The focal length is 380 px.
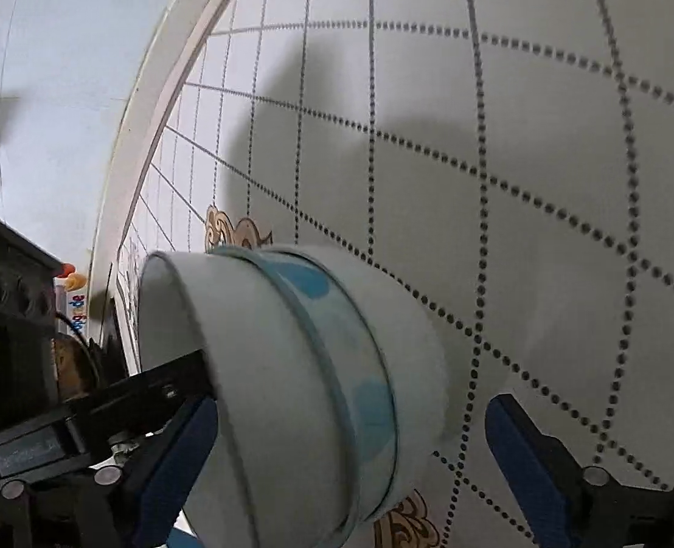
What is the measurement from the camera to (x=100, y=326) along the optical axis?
2.987ft

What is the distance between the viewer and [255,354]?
10.6 centimetres

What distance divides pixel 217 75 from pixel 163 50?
14.4cm

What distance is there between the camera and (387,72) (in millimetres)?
159

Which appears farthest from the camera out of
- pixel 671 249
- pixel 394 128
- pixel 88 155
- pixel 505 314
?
pixel 88 155

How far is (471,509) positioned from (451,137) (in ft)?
0.521

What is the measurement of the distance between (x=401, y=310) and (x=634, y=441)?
0.335ft

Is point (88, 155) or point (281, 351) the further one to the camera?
point (88, 155)

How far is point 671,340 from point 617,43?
0.101 metres

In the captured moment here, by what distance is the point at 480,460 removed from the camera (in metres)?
0.132

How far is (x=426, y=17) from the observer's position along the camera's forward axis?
0.457 ft

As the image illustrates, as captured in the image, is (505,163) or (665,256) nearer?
(665,256)

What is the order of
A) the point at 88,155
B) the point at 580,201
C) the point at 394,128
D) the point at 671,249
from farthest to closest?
the point at 88,155 > the point at 394,128 > the point at 580,201 > the point at 671,249

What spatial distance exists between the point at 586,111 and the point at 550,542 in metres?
0.127

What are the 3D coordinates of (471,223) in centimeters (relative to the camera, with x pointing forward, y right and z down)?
(13.5, 5.0, -1.9)

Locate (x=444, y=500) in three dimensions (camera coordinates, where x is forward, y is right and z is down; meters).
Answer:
(0.145, 0.049, 0.104)

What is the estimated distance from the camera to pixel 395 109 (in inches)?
6.18

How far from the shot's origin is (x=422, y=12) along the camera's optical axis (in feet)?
0.461

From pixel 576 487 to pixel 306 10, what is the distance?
271 millimetres

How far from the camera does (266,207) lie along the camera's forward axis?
0.236 m

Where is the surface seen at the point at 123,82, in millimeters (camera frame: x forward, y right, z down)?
(377, -273, -248)

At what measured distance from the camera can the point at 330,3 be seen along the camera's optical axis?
185 millimetres

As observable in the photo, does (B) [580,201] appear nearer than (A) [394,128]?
Yes
